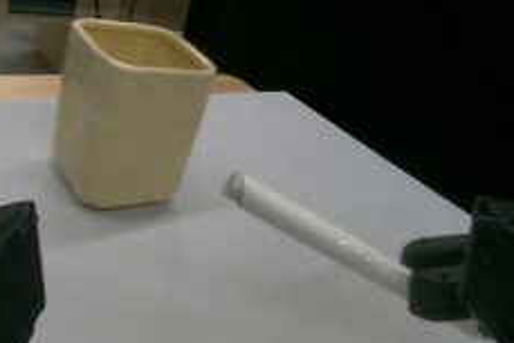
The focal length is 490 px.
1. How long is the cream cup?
The actual length of the cream cup is close to 5.3 inches.
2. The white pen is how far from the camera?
The white pen sits 7.5 inches from the camera.
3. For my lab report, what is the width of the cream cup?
To grasp the cream cup, the gripper must open about 3.8 inches.
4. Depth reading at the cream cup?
The image puts the cream cup at a depth of 11.5 inches.
